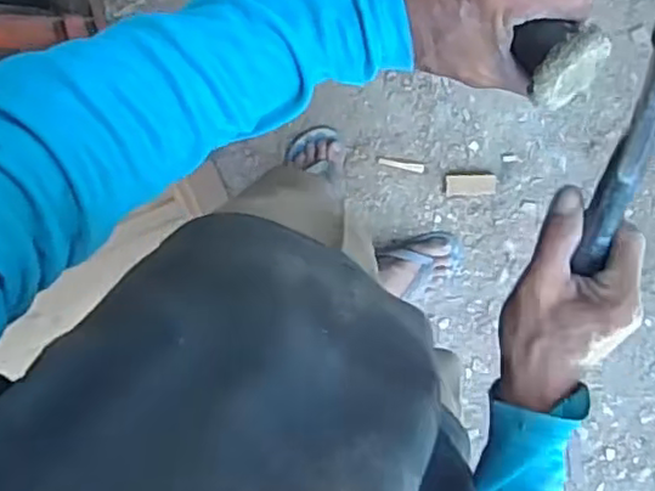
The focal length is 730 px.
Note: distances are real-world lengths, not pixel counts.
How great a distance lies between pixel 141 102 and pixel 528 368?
274 mm

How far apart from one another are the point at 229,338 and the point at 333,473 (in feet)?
0.41

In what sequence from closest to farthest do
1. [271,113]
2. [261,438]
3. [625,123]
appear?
[261,438] < [271,113] < [625,123]

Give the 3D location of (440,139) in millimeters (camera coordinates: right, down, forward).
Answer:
(215, -199, 1325)

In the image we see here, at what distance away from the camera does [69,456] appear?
239 millimetres

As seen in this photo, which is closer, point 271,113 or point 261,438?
point 261,438

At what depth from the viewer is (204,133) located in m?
0.36

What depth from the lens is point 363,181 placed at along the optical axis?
1.34m

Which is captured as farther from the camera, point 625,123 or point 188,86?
point 625,123

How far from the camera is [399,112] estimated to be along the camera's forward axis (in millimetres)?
1316

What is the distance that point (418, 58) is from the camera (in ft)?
1.25

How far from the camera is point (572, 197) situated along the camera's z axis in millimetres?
434

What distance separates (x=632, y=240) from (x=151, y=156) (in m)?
0.28

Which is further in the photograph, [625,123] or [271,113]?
[625,123]

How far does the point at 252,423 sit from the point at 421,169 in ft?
3.49

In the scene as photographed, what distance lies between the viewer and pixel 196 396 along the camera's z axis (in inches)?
12.30

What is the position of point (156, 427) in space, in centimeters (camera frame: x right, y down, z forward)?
(-5.7, 6.2, 27.3)

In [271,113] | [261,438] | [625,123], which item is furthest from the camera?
[625,123]

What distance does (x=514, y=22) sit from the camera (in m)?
0.35

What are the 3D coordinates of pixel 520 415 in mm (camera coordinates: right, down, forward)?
(122, 105, 451)

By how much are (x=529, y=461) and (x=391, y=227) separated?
3.036ft

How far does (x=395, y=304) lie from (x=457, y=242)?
2.471 feet

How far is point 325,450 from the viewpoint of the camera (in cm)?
32.2
